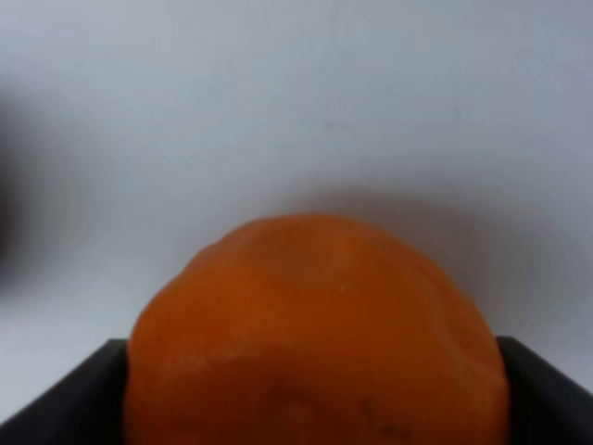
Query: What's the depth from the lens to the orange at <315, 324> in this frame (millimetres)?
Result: 85mm
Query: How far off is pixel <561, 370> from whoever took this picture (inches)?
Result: 3.9in
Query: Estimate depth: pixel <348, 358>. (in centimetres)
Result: 8.3cm
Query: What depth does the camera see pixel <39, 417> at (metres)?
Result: 0.091m
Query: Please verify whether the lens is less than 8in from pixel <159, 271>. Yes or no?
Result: yes
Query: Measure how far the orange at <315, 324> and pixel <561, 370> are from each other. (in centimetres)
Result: 4.7cm
